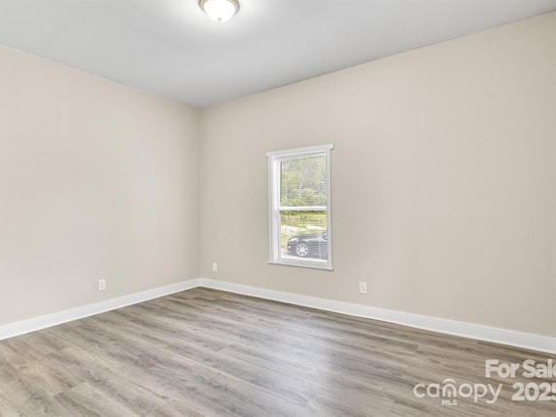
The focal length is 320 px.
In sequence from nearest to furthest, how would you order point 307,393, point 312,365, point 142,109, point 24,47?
point 307,393 → point 312,365 → point 24,47 → point 142,109

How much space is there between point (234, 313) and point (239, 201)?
5.24 ft

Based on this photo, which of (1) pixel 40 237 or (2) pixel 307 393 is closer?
(2) pixel 307 393

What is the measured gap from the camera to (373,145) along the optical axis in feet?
11.3

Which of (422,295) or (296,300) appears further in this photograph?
(296,300)

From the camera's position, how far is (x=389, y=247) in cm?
335

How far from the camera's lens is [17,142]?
3.06m

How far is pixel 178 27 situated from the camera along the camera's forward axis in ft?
9.01

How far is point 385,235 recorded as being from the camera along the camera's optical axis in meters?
3.38

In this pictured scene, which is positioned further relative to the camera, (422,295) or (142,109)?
(142,109)

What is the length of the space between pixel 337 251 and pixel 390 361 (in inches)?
55.6

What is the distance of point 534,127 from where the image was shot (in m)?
2.67

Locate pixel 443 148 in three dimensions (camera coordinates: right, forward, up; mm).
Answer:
(1592, 3055, 577)

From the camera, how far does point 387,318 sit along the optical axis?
132 inches

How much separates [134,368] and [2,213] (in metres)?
1.99

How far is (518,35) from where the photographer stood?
2.73m

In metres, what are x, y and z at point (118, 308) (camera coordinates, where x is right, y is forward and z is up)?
(-1.94, 3.82, -1.23)

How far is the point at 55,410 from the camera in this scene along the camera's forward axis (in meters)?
1.88

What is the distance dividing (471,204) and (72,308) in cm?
423

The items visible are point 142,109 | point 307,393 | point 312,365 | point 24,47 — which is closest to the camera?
point 307,393

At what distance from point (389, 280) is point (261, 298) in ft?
5.63

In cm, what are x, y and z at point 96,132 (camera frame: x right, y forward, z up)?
(-215, 370, 90)

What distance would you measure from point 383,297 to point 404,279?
31 cm
